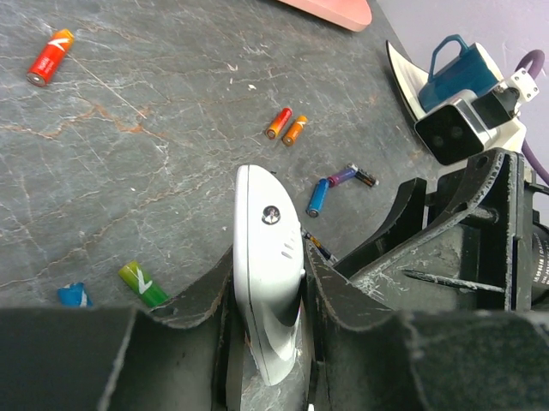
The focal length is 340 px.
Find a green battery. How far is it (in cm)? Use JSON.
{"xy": [132, 273], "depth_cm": 17.1}
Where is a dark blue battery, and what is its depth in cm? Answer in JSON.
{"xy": [317, 200], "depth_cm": 29.0}
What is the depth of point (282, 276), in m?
0.091
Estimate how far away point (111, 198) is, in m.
0.190
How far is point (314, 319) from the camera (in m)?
0.088
